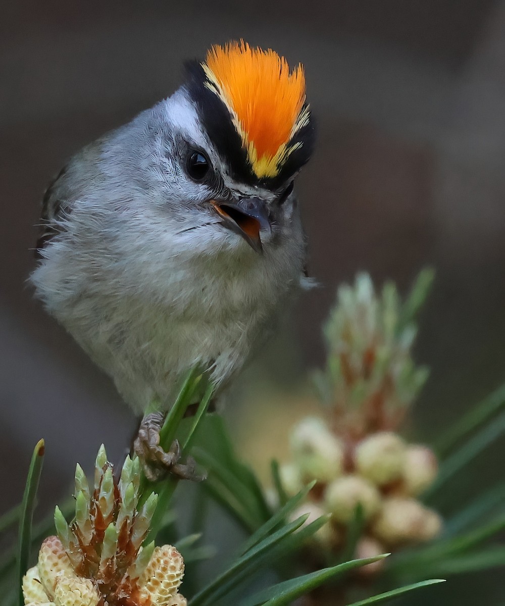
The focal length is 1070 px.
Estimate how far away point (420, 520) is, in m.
0.117
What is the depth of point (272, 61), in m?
0.134
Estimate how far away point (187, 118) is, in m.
0.151
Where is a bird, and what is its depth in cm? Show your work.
Position in the image: (181, 231)
Edge pixels: (136, 443), (266, 49)
Apparent size = sqrt((266 - 136)**2 + (443 - 49)**2) = 415 px
Real size ~ 5.6 cm
Depth = focal length * real size / apparent size = 1070 * 5.6 / 415 = 14.4 cm
